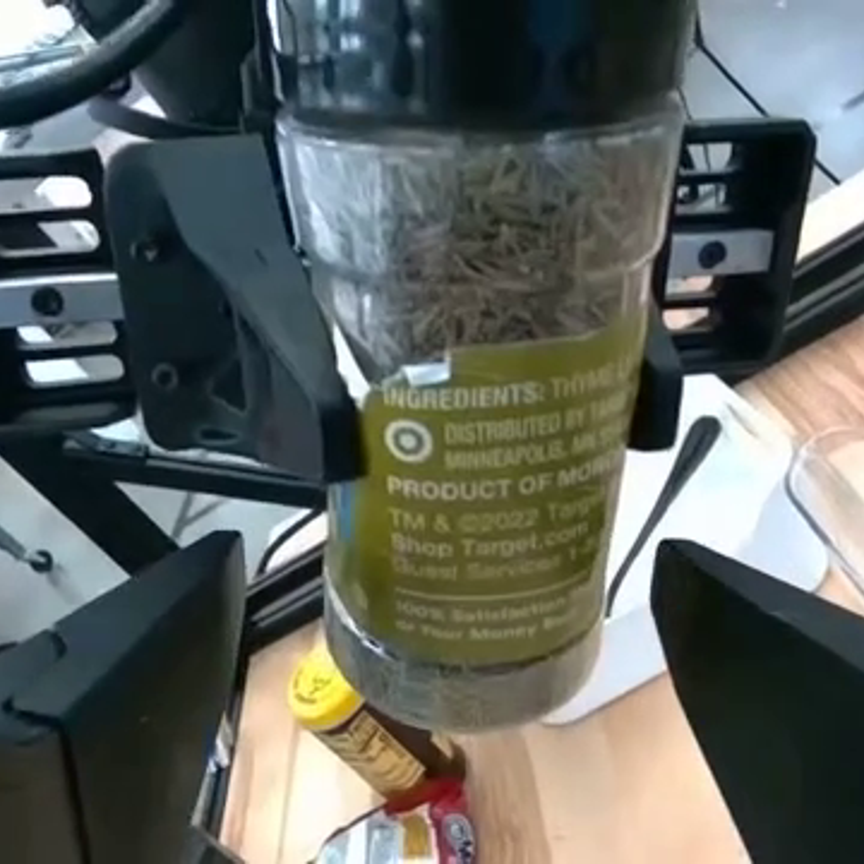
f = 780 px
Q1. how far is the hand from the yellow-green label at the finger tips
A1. 1.9 centimeters

